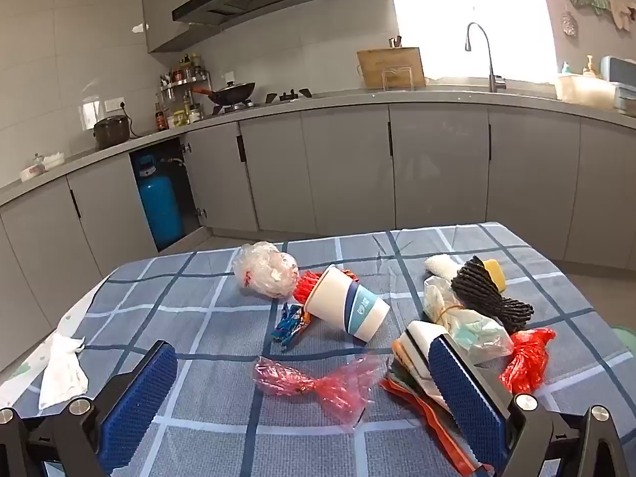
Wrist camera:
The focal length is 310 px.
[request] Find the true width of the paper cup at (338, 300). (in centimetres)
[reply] About 5.6cm across.
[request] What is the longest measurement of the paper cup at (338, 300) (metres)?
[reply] Probably 0.088m.
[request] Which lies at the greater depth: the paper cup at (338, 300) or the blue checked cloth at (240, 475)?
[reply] The paper cup, by depth.
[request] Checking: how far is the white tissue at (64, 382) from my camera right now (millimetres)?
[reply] Roughly 322mm from the viewpoint.
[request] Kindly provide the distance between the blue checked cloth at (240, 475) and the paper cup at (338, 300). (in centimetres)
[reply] I get 21.7cm.
